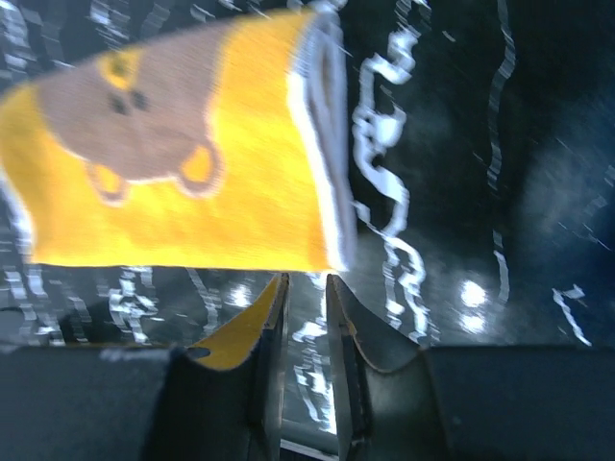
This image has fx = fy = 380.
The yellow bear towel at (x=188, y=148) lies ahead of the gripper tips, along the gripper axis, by nine centimetres.
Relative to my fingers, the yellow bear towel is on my left.
